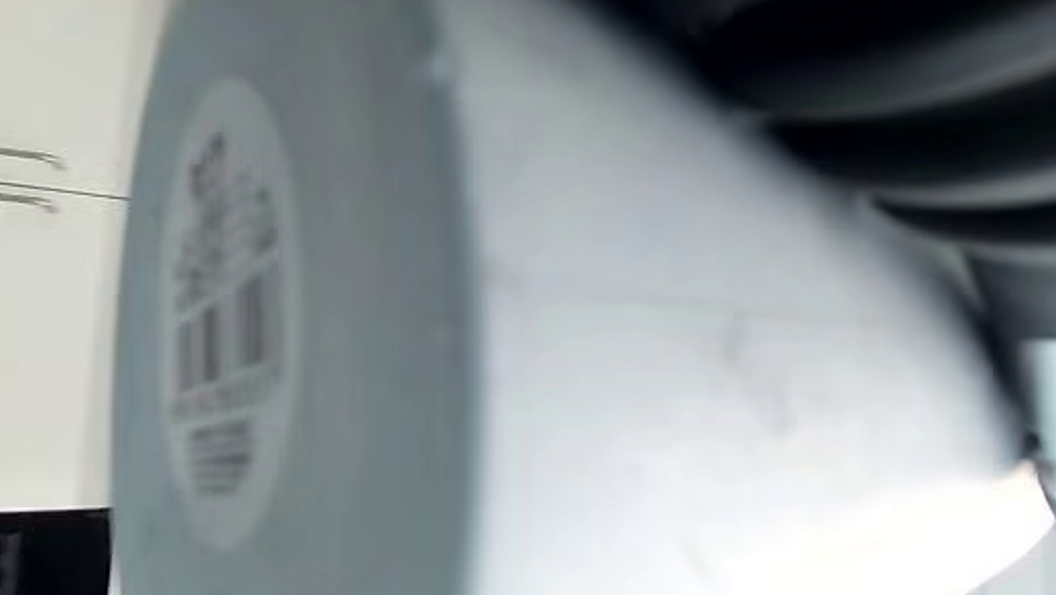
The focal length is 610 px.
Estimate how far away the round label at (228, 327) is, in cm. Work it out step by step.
True size ≈ 5.0 cm
Edges: (223, 547), (235, 82)
Size in pixels = √((235 − 223)² + (547 − 82)²) = 465 px
Depth = focal length × true size ÷ size in pixels = 610 × 5.0 ÷ 465 = 6.6 cm
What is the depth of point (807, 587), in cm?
6.2
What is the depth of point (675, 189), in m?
0.055
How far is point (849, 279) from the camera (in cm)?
6.4
